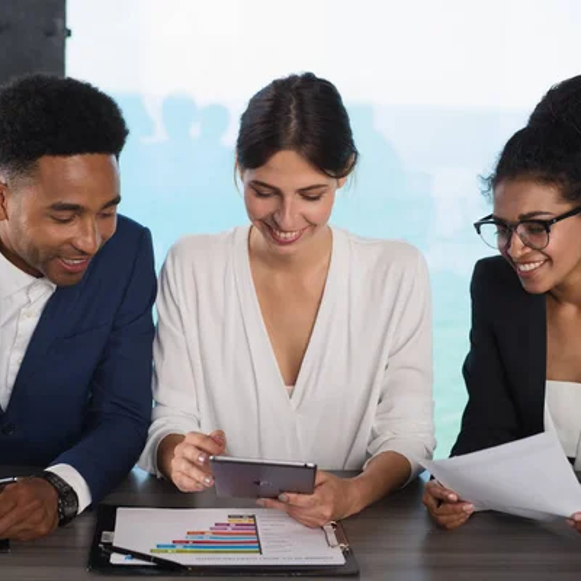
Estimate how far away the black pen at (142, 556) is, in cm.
195.0
